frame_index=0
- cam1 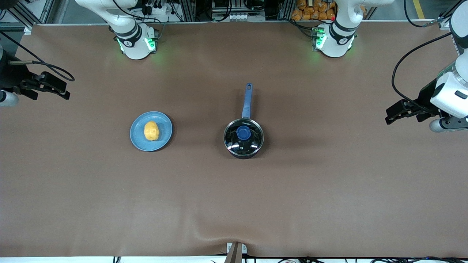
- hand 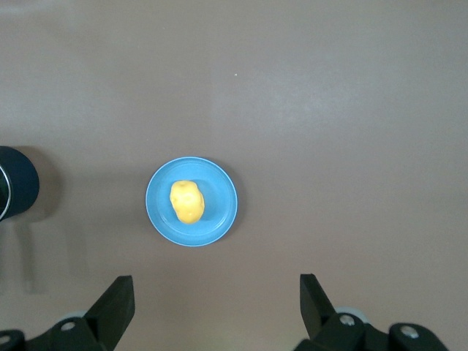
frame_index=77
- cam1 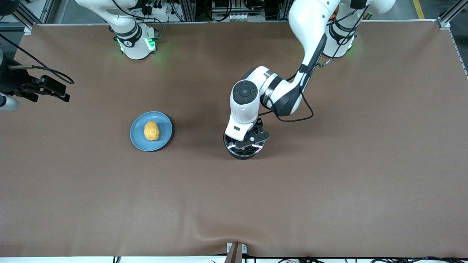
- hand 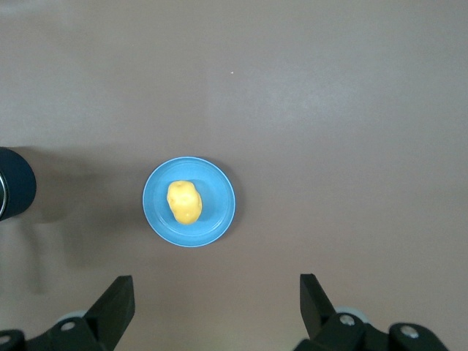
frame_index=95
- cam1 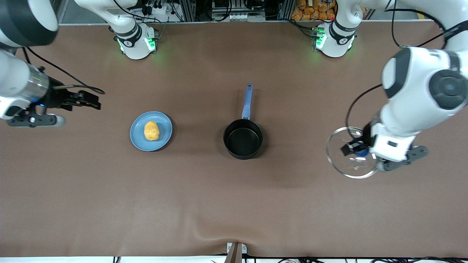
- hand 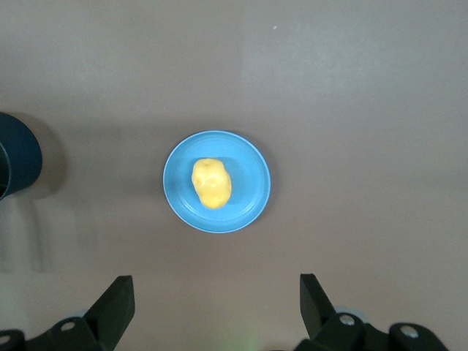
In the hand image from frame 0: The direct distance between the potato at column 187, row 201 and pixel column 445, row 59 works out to 58.4 cm.
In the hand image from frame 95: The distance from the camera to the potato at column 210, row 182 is 48.0 cm.
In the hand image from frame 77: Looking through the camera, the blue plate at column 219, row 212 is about 61.0 cm away.
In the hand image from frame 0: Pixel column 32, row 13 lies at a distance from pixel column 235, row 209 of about 58.0 cm.
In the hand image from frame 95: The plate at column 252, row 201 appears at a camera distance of 53.5 cm.
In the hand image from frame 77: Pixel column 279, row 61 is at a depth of 56.2 cm.
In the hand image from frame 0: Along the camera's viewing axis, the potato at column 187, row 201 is 56.5 cm out.
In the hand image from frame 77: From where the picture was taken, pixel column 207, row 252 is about 63.8 cm away.
